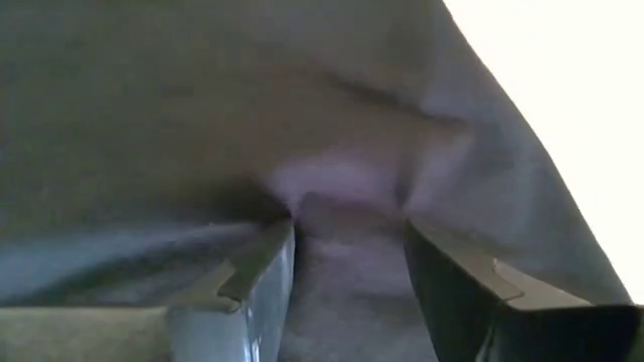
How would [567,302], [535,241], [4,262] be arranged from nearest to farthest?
[567,302] → [4,262] → [535,241]

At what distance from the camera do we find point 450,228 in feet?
0.39

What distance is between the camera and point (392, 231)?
113mm

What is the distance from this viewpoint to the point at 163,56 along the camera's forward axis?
0.312ft

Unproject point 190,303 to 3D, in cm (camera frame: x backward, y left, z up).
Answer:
(-5.6, 2.3, -2.1)

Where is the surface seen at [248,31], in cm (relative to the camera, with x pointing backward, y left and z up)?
(-9.8, 2.3, 4.6)

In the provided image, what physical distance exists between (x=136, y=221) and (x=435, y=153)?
9.7 centimetres

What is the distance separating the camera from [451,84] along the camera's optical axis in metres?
0.11

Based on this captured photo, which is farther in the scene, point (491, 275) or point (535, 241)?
point (535, 241)

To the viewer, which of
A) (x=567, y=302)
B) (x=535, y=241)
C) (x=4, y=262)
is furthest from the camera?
(x=535, y=241)

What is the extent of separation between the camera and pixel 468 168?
0.12 meters

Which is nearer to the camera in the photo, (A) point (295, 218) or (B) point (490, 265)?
(B) point (490, 265)

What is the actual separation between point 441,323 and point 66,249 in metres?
0.11

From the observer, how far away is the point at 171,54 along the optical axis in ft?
0.31

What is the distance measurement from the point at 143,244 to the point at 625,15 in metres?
0.20

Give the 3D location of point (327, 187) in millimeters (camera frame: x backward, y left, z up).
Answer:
(-107, -2, -2)

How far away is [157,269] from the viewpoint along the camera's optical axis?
102 mm

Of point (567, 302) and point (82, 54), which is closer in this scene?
point (567, 302)

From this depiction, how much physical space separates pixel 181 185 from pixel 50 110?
0.133 feet

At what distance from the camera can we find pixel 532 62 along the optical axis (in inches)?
4.84

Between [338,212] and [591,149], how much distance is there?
0.11 meters

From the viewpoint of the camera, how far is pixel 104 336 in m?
0.03
